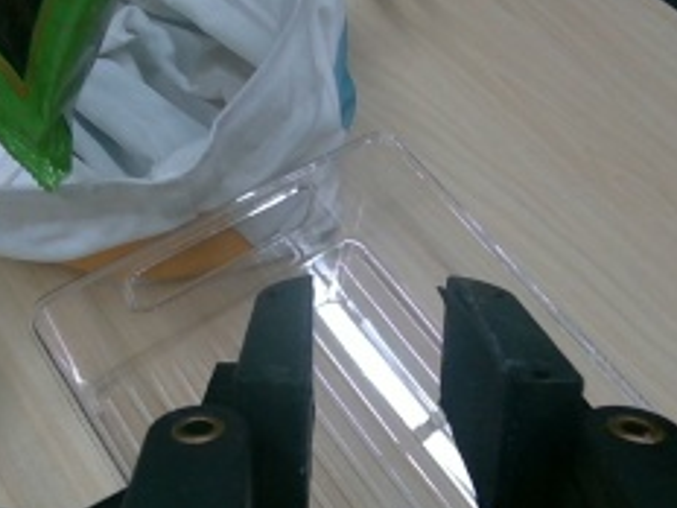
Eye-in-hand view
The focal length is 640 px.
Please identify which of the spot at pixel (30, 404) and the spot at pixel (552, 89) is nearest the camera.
The spot at pixel (30, 404) is closer to the camera.

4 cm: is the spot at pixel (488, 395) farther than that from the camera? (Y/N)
Y

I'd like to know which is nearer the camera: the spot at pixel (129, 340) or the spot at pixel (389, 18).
the spot at pixel (129, 340)

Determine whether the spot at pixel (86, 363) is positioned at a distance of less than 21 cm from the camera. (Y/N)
N

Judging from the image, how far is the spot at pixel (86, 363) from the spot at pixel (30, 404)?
approx 2.7 cm

